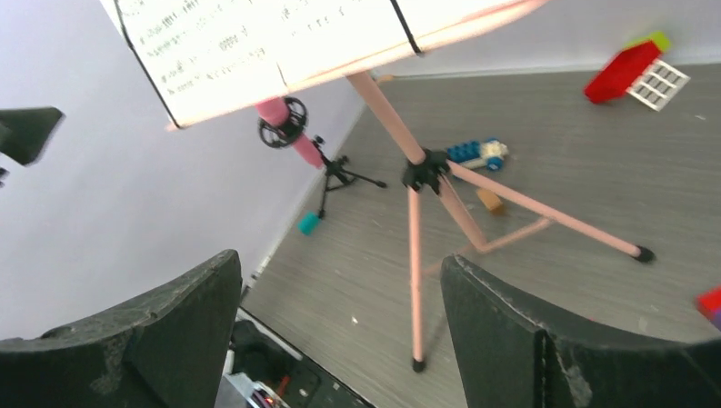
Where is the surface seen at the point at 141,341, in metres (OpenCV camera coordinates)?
(-0.043, 0.027, 0.075)

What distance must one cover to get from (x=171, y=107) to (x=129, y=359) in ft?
1.340

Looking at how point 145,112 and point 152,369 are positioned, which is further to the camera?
point 145,112

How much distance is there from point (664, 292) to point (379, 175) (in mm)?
551

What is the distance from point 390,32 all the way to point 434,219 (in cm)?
54.4

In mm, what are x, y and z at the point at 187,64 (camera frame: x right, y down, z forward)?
(-161, -131, 362)

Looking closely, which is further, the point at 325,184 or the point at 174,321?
the point at 325,184

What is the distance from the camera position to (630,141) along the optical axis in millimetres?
623

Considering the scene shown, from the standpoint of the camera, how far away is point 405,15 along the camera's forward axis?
224 millimetres

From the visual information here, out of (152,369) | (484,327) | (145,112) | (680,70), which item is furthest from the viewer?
(145,112)

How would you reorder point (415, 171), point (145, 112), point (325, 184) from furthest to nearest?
1. point (325, 184)
2. point (145, 112)
3. point (415, 171)

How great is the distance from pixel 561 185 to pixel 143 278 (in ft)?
2.746

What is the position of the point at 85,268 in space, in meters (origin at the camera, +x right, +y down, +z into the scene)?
(-0.538, 0.127, 0.745)

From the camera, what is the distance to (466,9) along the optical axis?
0.203 metres

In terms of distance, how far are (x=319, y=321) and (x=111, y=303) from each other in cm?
43.8

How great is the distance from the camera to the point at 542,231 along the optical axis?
0.624 meters

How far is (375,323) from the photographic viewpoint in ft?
2.286

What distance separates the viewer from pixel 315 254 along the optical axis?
876 millimetres

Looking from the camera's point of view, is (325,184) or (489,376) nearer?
(489,376)

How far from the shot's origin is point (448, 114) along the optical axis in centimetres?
88.2

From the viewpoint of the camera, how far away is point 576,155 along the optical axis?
66.0 cm

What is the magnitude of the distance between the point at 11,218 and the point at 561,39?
40.92 inches

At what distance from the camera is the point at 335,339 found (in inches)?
28.52
